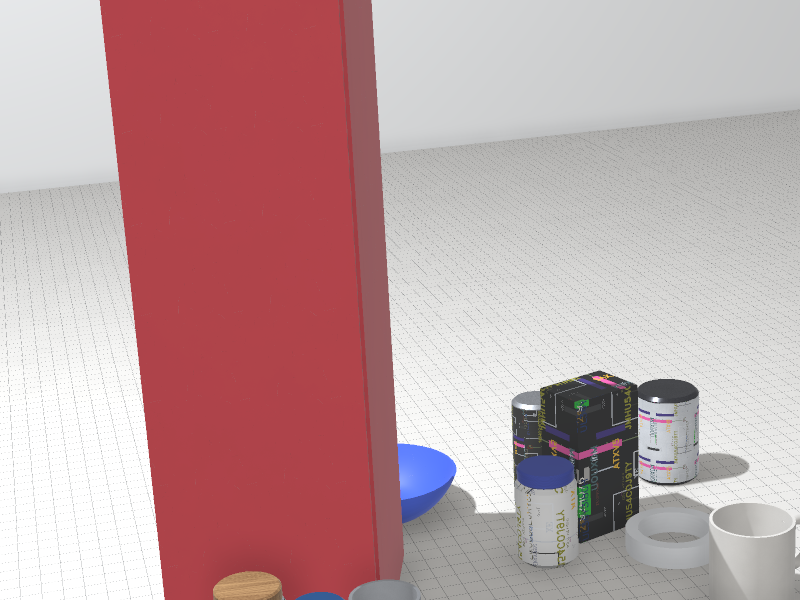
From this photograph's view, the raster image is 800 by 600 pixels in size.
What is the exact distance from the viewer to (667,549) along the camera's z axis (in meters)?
1.667

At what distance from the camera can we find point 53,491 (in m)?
1.958

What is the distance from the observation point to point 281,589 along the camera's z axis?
4.768 feet

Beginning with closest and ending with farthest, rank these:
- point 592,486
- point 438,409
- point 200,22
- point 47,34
1. point 200,22
2. point 592,486
3. point 438,409
4. point 47,34

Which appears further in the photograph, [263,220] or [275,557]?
[275,557]

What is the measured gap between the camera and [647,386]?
1884mm

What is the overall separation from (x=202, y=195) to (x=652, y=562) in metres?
0.641

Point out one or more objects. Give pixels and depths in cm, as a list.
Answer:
- can [668,432]: 185.1 cm
- box [596,446]: 172.2 cm

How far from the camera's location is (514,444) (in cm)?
180.7

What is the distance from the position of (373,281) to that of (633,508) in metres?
0.462

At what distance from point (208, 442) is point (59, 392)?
89.6 cm

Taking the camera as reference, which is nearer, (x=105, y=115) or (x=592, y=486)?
(x=592, y=486)

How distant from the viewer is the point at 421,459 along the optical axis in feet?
6.217

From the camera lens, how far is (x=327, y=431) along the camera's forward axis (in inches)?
57.12

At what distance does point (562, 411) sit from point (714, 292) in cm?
94.8

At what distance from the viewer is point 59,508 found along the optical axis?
1.907 meters

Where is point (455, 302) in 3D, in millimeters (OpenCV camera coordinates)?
(91, 4, 2617)

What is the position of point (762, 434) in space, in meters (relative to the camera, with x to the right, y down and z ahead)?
(0.458, 0.170, 2.009)
